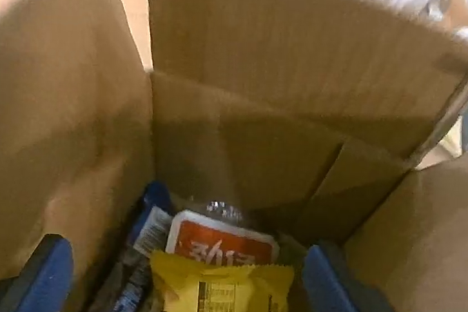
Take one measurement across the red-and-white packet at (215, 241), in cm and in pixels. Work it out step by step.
Physical size ≈ 6.7 cm
Opposite edges: (170, 229), (276, 259)
Apparent size = √((276 − 170)² + (259 − 229)²) = 110 px
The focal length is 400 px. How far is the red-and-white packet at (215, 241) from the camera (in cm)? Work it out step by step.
Depth = focal length × physical size / apparent size = 400 × 6.7 / 110 = 24.4 cm
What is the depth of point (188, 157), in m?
0.227
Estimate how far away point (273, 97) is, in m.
0.166
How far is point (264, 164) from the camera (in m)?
0.204
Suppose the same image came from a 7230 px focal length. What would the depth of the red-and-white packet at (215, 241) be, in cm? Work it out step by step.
Depth = focal length × physical size / apparent size = 7230 × 6.7 / 110 = 440.4 cm
